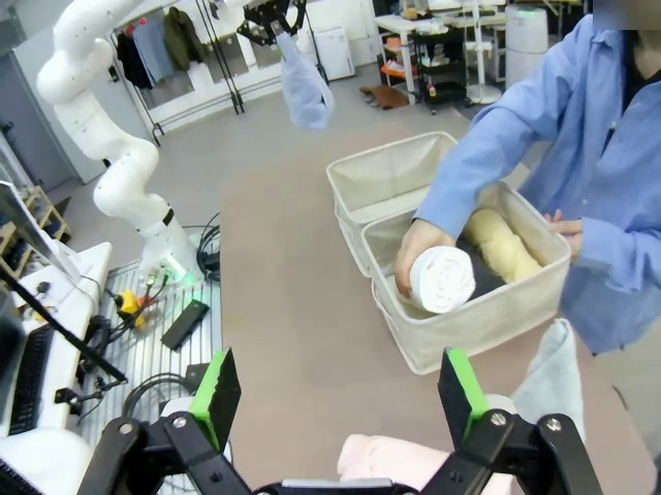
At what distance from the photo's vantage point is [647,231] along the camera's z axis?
0.433 metres

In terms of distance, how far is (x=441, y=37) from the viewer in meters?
2.547

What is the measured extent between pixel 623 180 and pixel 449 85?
2945mm

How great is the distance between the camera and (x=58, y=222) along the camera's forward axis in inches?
116.07

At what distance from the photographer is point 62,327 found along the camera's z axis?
593 millimetres

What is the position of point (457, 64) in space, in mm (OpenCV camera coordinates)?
(1052, -1613, 2731)

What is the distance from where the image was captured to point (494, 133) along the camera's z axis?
1.759 ft

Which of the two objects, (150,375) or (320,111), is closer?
(320,111)

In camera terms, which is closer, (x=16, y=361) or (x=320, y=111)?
(x=320, y=111)

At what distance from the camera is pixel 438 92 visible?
114.66 inches

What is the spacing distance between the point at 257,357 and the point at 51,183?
15.697 ft

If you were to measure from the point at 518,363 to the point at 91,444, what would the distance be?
0.955 metres

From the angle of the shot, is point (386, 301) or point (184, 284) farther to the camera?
point (184, 284)

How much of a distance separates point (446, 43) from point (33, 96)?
438.1 cm

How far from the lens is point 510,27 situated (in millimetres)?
2383

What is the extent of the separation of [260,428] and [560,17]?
431.4 centimetres

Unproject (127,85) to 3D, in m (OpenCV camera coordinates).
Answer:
(-2.270, -1.913, 3.428)

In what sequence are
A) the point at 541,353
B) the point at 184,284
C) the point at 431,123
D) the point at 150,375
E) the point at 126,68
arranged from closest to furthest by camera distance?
1. the point at 541,353
2. the point at 150,375
3. the point at 184,284
4. the point at 431,123
5. the point at 126,68

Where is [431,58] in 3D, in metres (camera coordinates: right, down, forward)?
(0.838, -1.669, 2.766)

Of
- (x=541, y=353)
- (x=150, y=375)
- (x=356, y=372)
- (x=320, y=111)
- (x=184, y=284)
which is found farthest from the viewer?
(x=184, y=284)

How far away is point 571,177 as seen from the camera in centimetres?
56.4

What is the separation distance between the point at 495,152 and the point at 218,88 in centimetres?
414.4

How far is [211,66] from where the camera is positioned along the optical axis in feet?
12.148
